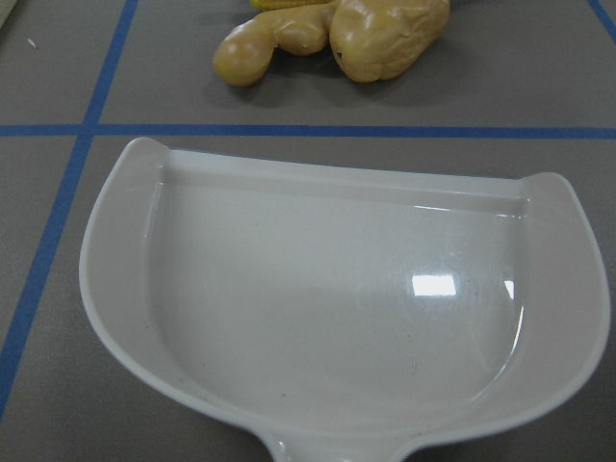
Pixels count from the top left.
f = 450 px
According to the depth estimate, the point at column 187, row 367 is twenty-one centimetres from the camera.
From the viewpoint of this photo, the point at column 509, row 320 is twenty-two centimetres away.
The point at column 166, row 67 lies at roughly thirty-two centimetres from the camera.
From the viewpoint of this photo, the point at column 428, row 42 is thirty-one centimetres away.
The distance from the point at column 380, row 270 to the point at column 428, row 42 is eighteen centimetres.
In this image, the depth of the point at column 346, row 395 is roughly twenty centimetres.
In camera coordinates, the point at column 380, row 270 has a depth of twenty-four centimetres.
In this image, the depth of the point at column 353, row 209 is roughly twenty-six centimetres.
